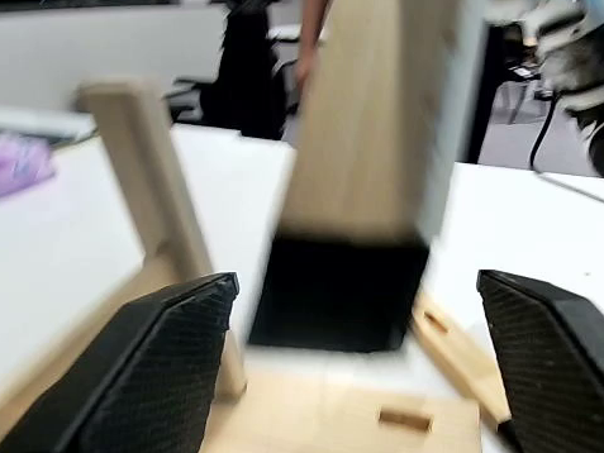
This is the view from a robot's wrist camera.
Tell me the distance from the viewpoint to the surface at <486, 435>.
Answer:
24.7 cm.
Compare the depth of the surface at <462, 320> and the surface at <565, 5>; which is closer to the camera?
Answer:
The surface at <565, 5>.
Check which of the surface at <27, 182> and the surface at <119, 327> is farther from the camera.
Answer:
The surface at <27, 182>.
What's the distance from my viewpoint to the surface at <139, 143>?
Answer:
22.4 cm.
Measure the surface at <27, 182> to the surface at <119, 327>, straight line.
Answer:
74.7 cm.
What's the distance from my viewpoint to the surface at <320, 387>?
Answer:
28.5 cm.
